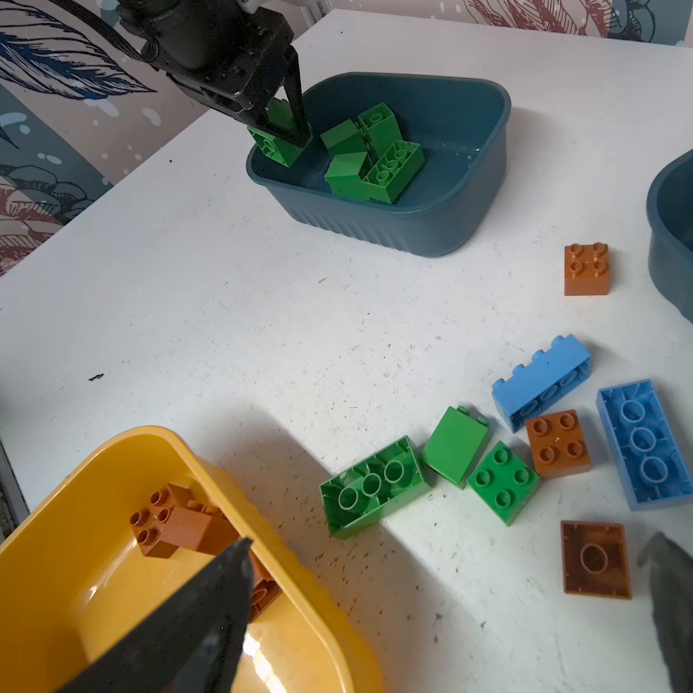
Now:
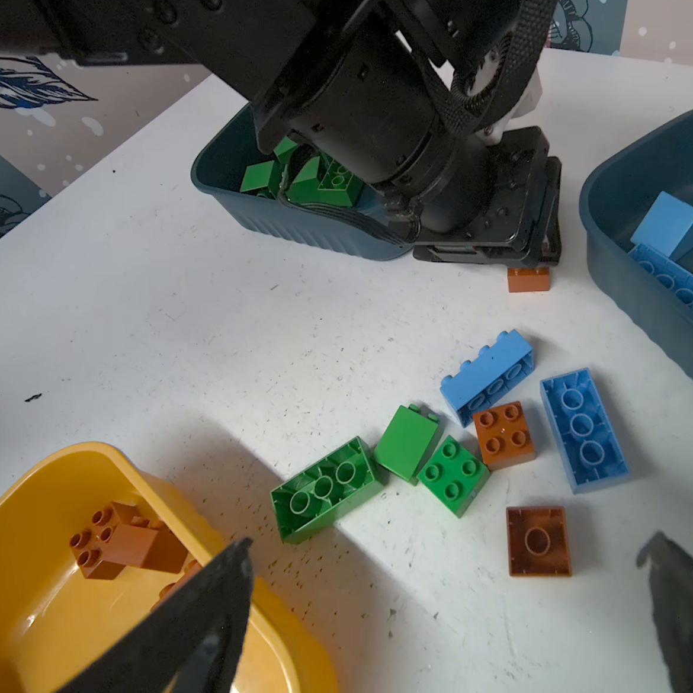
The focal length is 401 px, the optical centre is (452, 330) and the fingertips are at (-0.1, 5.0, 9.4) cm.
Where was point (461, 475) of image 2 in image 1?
[513, 483]
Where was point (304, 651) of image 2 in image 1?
[352, 647]
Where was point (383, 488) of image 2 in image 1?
[430, 489]
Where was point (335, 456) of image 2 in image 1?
[383, 454]
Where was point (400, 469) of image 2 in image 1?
[447, 471]
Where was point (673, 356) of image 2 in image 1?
out of view
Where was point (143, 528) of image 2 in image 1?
[198, 511]
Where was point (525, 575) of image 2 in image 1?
[580, 593]
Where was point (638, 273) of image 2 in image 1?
out of view
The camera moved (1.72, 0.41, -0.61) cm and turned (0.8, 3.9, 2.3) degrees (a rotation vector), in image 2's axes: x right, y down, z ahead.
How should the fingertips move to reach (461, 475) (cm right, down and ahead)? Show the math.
Match in image 1: (513, 483)
Lens distortion: small
Corrected for the turn = (513, 483) rotated by (-0.8, -3.9, -2.3) degrees = (492, 486)
Shift in x = 492 − 461 = 31 px
Pixels from centre = 492 − 452 = 40 px
Depth = (focal length × move right − pixels from centre × move ahead) / shift = (401 × 1.72 − 40 × (-0.61)) / 31 = (689.72 − (-24.4)) / 31 = 714.12 / 31 = 23.0 cm
Right of the camera ≈ 0.5 cm
Down from the camera ≈ 7.8 cm
From the fingertips = (right, down, depth) − fingertips = (0.5, 7.8, 23.0) − (-0.1, 5.0, 9.4) = (0.6, 2.8, 13.6) cm
Between the fingers? no
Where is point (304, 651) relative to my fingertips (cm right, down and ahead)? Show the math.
Match in image 1: (352, 647)
Lens distortion: small
Corrected for the turn = (352, 647) rotated by (-0.8, -3.9, -2.3) degrees = (335, 667)
Shift in x = 335 − 304 = 31 px
Pixels from centre = 335 − 452 = -117 px
Depth = (focal length × move right − pixels from centre × move ahead) / shift = (401 × 1.72 − (-117) × (-0.61)) / 31 = (689.72 − 71.37) / 31 = 618.35 / 31 = 19.9 cm
Right of the camera ≈ -7.4 cm
Down from the camera ≈ 15.0 cm
From the fingertips = (right, down, depth) − fingertips = (-7.4, 15.0, 19.9) − (-0.1, 5.0, 9.4) = (-7.3, 10.0, 10.5) cm
Between the fingers? no
